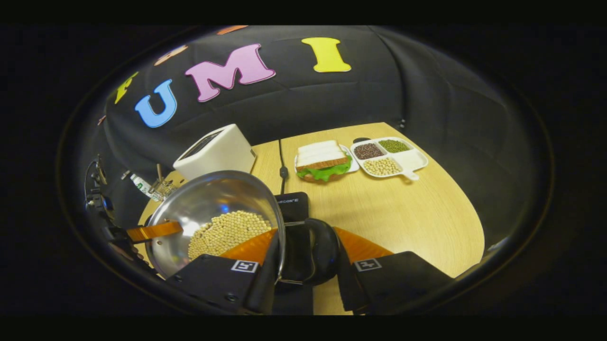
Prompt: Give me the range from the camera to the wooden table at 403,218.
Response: approximately 16.5 centimetres

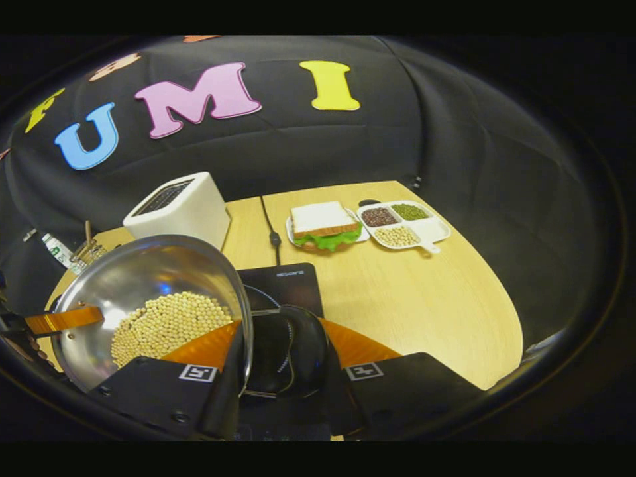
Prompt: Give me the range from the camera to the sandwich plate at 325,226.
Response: approximately 30.4 centimetres

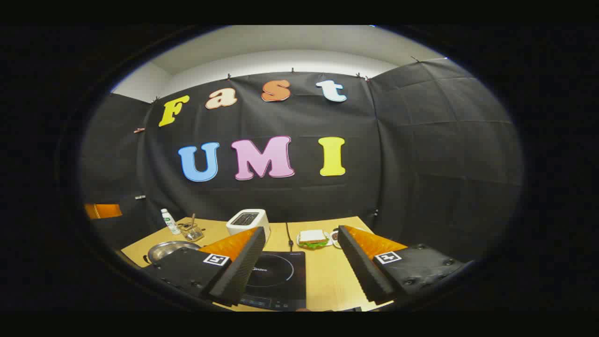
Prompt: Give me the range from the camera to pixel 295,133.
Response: approximately 76.8 centimetres

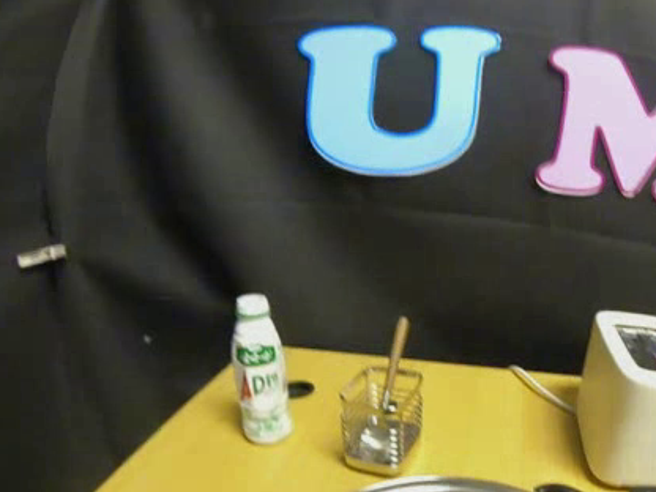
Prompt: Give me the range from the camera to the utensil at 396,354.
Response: approximately 60.1 centimetres

